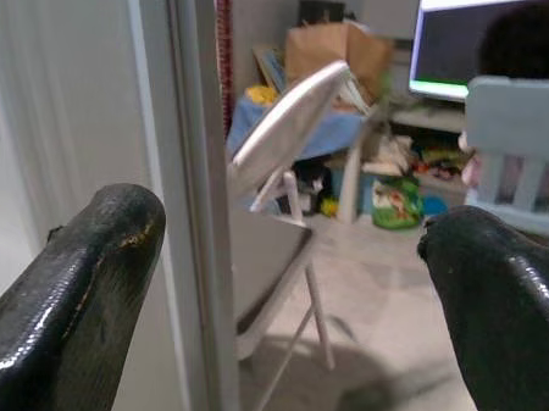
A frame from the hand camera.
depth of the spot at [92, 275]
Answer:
I'd estimate 7cm.
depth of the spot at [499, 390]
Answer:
I'd estimate 8cm.
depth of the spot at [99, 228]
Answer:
I'd estimate 8cm.
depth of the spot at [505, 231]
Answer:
I'd estimate 8cm.
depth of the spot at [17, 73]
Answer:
I'd estimate 25cm.
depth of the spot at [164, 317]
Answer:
I'd estimate 37cm.
